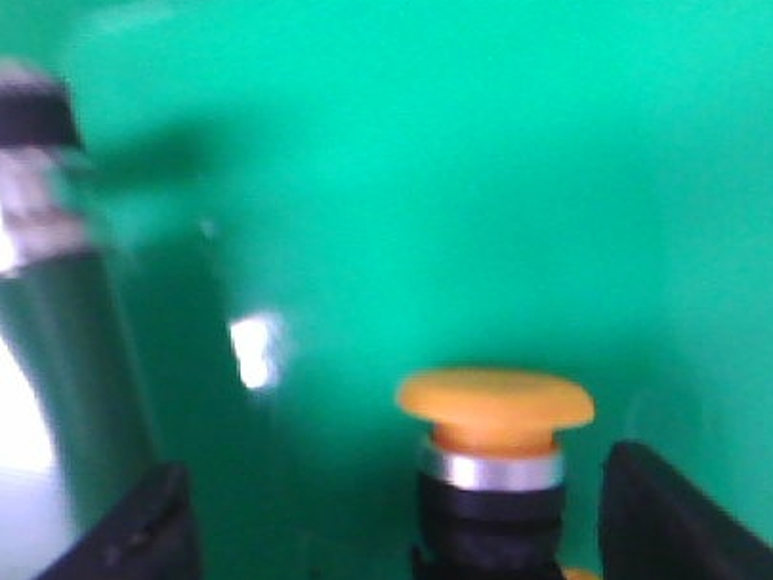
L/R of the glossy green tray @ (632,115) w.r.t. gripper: Right
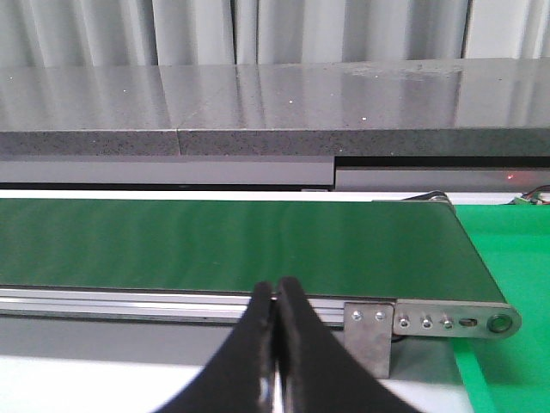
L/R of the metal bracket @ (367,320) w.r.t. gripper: Right
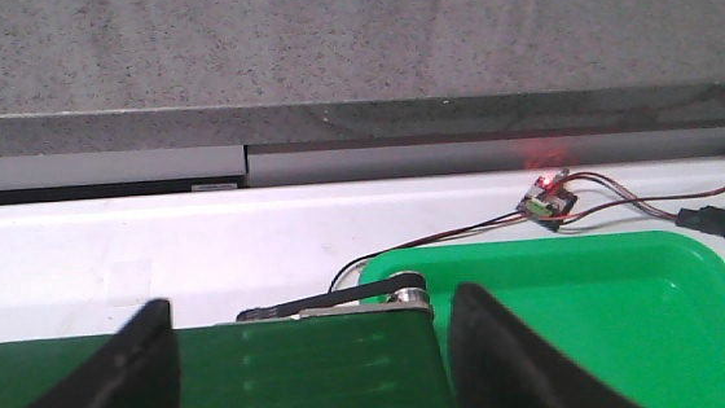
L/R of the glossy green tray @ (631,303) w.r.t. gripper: Right
